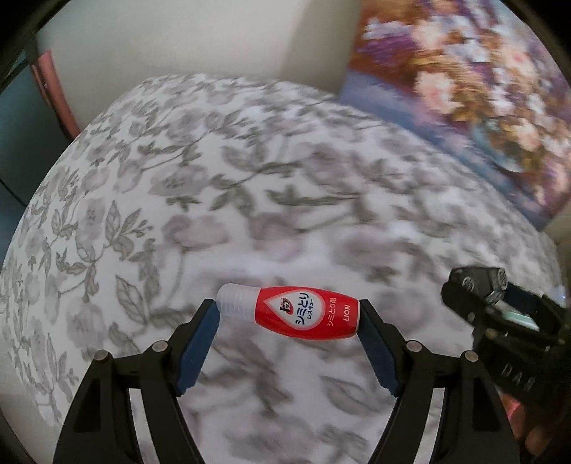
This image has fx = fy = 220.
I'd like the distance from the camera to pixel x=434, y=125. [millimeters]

264

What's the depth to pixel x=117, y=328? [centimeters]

15.0

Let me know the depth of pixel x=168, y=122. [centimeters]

26.8

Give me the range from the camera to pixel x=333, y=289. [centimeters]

18.3

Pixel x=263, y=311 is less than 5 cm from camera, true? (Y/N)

N

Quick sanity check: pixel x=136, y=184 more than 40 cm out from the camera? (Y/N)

N

